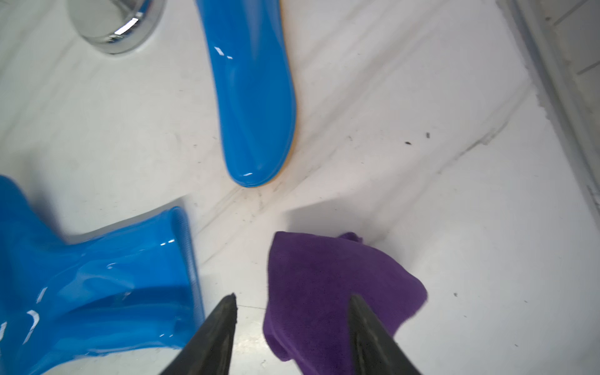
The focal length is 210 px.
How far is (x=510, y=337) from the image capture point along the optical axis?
188 millimetres

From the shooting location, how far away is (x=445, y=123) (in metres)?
0.212

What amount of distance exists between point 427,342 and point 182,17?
454 millimetres

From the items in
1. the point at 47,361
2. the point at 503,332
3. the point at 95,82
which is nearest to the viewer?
the point at 503,332

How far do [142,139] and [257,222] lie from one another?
19.1 centimetres

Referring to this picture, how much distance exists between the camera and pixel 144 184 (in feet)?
0.900

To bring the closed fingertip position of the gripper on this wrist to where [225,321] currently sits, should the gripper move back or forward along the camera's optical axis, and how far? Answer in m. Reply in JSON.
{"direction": "back", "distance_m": 0.020}

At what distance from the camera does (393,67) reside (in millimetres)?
225

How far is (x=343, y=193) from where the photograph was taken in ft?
0.737

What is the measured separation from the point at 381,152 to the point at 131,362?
38.2 centimetres

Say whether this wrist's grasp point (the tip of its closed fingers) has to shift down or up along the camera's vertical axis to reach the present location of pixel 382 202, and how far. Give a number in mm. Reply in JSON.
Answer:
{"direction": "up", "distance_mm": 36}

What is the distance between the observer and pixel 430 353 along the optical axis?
0.652 ft

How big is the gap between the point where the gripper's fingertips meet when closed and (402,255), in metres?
0.156

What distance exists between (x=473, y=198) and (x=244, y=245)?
0.240m

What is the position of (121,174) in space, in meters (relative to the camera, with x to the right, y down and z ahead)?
(-0.231, -0.016, 0.282)

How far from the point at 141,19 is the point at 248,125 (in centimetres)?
23.8

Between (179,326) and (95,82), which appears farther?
(95,82)

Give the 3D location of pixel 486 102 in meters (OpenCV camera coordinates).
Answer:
(0.191, -0.077, 0.207)

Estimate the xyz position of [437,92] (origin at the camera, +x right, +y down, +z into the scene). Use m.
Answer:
(0.149, -0.091, 0.215)

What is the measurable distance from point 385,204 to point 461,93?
0.129m

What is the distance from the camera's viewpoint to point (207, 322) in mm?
70

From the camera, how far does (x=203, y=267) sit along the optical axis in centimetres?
25.0

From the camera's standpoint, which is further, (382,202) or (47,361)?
(47,361)

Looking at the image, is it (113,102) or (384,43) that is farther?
(113,102)

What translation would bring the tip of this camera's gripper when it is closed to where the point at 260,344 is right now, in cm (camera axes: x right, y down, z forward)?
(-4.1, 11.0, 13.6)

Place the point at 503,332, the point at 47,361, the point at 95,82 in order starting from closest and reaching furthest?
1. the point at 503,332
2. the point at 47,361
3. the point at 95,82

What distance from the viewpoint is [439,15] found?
0.221m
